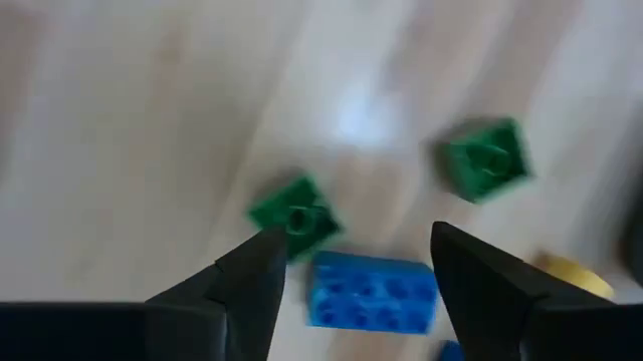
What depth does the camera see the blue block at (372, 291) at?
a) 31.0 centimetres
b) 120.8 centimetres
c) 61.1 centimetres
d) 15.7 centimetres
d
Depth estimate for the green block at (296, 217), please.
a) 14.7 centimetres
b) 9.6 centimetres
c) 6.3 centimetres
d) 22.4 centimetres
a
Please report the distance between the lens and the spot at (474, 188).
a) 15.7 centimetres
b) 3.6 centimetres
c) 32.4 centimetres
d) 7.6 centimetres
a
Estimate the distance that separates the blue block at (372, 291) and the spot at (369, 171).
a) 5.9 centimetres
b) 8.8 centimetres
c) 3.9 centimetres
a
So how far away from us is the spot at (369, 171) in this picture?
a) 25.6 centimetres
b) 16.7 centimetres
b
